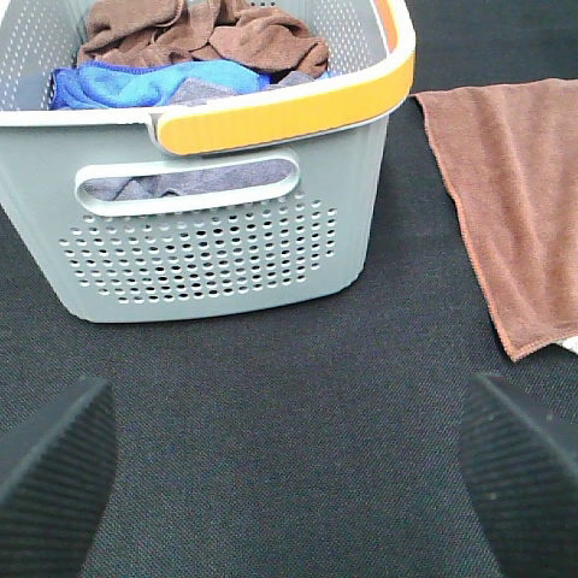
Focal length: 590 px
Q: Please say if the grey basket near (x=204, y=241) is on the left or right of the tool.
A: left
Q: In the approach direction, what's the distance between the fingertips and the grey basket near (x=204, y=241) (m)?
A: 0.247 metres
